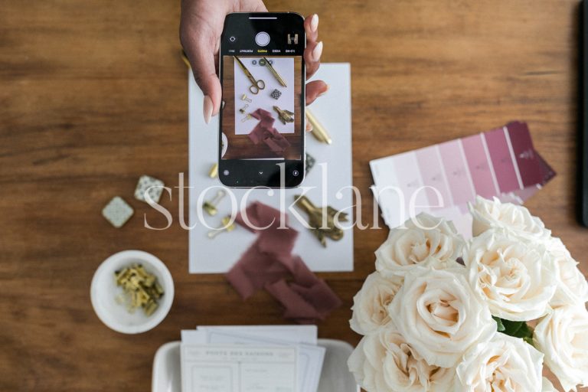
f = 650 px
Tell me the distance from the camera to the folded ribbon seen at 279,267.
69.4 centimeters
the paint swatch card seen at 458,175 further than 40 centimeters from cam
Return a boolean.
True
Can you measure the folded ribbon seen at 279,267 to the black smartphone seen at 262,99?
17.9 centimeters
